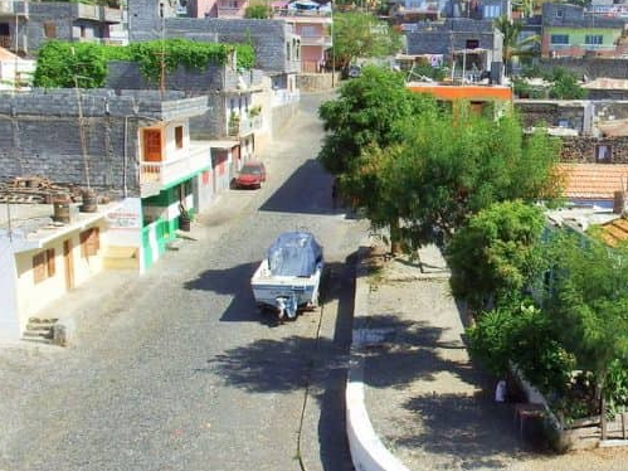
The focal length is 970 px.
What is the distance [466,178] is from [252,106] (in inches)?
1033

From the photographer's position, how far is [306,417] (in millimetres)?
18041

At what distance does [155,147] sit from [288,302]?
801 centimetres

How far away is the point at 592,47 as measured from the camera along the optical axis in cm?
7689

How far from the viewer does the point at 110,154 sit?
28.4m

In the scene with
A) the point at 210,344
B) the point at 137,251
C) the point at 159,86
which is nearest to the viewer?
the point at 210,344

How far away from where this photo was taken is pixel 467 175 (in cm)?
1916

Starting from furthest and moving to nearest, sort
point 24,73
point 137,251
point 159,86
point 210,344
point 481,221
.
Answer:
point 24,73
point 159,86
point 137,251
point 210,344
point 481,221

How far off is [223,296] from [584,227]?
9892 millimetres

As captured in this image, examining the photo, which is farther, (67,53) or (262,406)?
(67,53)

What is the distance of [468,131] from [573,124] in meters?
19.0

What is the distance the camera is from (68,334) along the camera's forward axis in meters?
22.3

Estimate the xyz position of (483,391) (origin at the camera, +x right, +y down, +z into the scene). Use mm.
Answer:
(3223, 2953, 18134)

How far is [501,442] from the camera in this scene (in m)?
15.7

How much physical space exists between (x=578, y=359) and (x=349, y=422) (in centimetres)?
409

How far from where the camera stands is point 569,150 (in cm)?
3257

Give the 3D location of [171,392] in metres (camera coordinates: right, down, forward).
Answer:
(-2.77, 3.08, 19.35)

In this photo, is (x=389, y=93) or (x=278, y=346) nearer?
(x=278, y=346)

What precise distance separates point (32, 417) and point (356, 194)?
1139 cm

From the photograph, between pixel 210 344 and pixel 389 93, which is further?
pixel 389 93

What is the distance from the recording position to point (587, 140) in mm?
32791

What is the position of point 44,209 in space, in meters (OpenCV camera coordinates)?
(-7.13, -0.68, 26.73)

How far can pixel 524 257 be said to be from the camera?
54.9 ft
